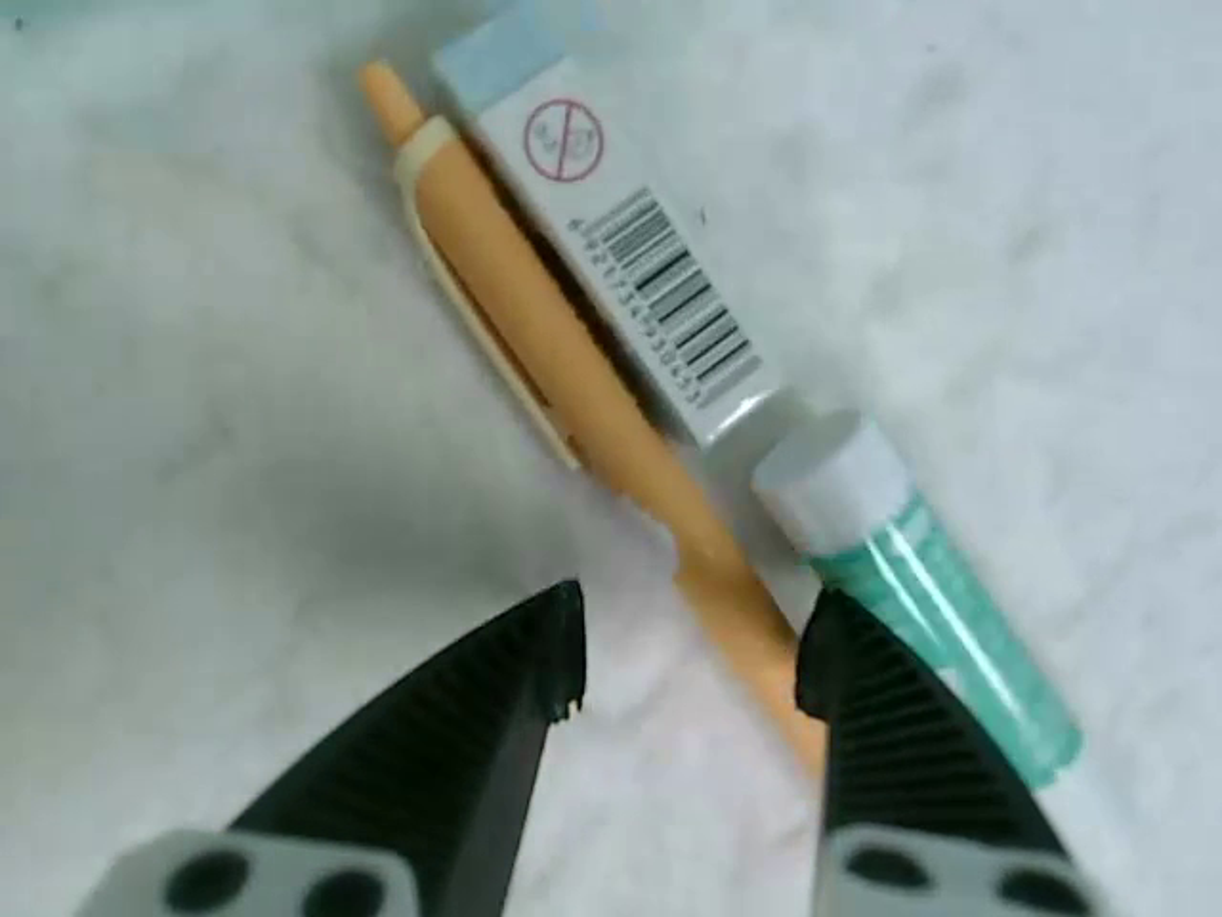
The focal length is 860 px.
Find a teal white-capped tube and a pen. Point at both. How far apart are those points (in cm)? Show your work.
Teal white-capped tube: at (833, 482), depth: about 14.0 cm
Pen: at (489, 268), depth: about 13.4 cm
Gap in the image plane: about 6.4 cm
Depth gap = 14.0 - 13.4 = 0.6 cm
Total distance = sqrt(gap in the image plane^2 + depth gap^2) = sqrt(6.4^2 + 0.6^2) = 6.4 cm
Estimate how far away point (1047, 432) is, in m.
0.17
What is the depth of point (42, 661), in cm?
13.5
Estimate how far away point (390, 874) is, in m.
0.07
